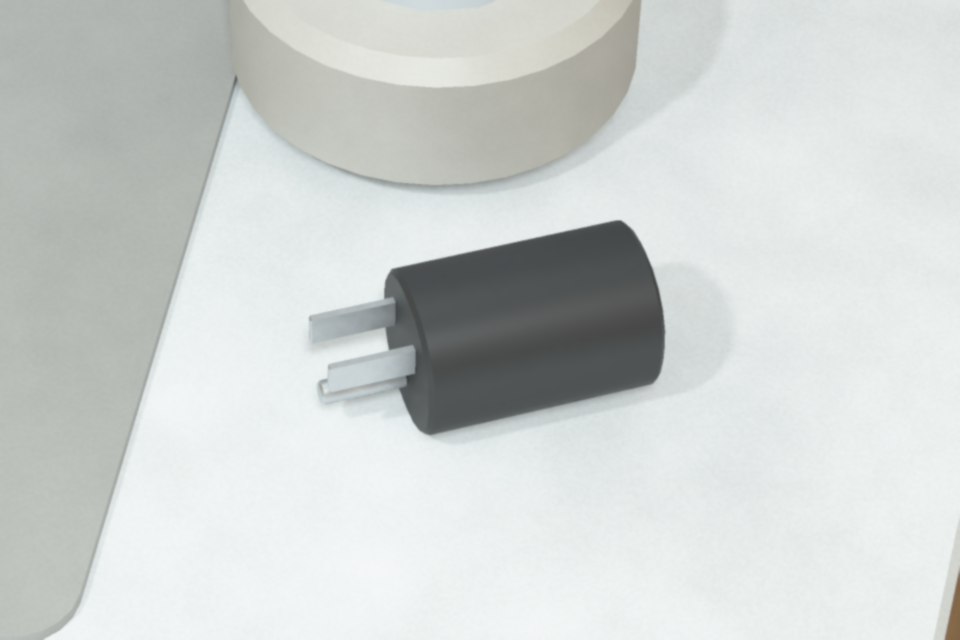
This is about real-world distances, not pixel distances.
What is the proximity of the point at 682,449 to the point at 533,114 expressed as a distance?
77 mm

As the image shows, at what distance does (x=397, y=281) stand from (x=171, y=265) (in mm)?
60

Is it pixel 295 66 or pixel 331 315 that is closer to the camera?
pixel 331 315

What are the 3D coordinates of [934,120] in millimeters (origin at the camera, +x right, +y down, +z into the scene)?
(96, -42, 653)

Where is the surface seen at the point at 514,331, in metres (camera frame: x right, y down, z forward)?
(0.006, 0.002, 0.571)

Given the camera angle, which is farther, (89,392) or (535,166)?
(535,166)

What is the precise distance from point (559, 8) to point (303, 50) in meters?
0.052

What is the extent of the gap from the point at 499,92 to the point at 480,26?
0.046ft

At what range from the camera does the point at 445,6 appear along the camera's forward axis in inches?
24.25

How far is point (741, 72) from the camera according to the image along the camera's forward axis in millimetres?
662

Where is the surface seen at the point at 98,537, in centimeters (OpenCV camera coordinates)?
(-7.0, 4.0, 56.9)

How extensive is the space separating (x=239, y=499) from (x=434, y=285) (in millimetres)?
54

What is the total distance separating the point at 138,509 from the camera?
57.6 cm

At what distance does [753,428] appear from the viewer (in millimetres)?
594

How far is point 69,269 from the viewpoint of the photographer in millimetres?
614

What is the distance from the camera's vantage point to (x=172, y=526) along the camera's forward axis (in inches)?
22.58

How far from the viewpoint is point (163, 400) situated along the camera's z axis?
1.950ft

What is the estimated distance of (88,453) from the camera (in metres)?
0.581

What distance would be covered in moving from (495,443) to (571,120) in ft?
0.250

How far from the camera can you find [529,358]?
1.881 ft

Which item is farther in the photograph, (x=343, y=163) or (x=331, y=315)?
(x=343, y=163)
